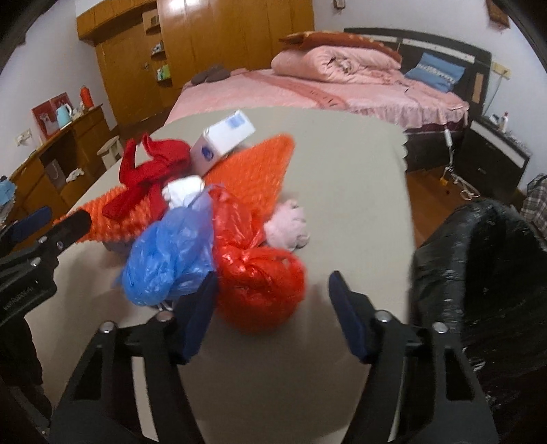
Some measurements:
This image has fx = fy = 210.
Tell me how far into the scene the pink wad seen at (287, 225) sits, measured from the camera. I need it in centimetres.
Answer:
14.8 cm
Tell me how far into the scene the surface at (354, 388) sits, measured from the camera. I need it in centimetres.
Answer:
9.4 cm
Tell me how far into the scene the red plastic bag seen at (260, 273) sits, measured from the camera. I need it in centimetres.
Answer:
10.5 cm
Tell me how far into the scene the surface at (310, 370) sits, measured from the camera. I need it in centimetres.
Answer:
10.7 cm
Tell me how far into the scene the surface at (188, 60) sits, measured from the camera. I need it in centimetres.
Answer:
211.1 cm
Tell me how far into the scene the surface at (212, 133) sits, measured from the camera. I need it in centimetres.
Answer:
17.2 cm
